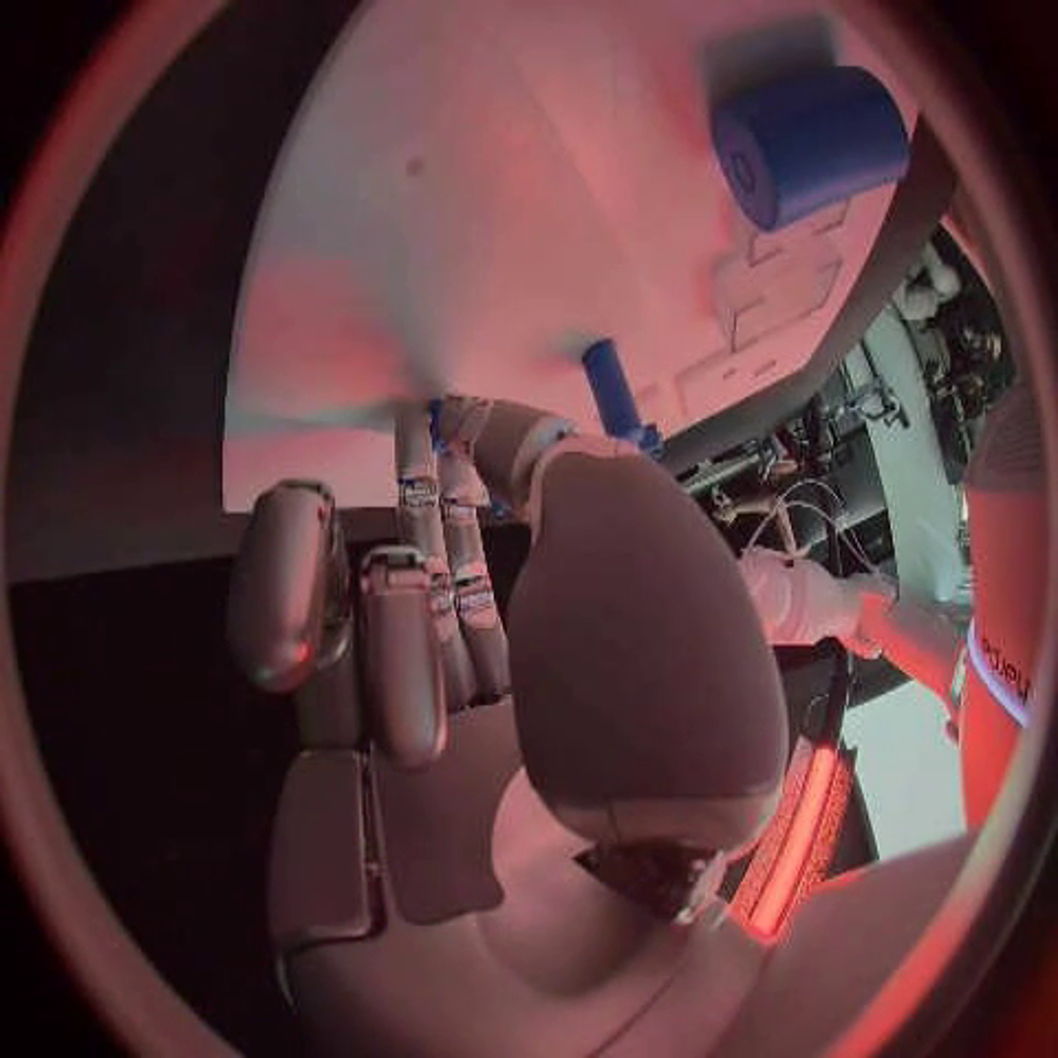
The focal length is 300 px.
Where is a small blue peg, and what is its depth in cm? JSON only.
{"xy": [616, 393], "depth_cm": 11.5}
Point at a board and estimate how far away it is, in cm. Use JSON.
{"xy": [530, 219], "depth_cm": 6.9}
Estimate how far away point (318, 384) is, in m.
0.089
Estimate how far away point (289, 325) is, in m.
0.065
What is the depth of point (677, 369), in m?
0.179
